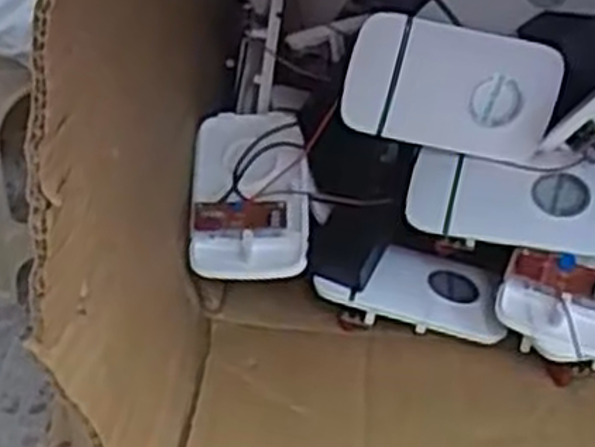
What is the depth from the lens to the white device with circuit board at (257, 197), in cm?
51.0
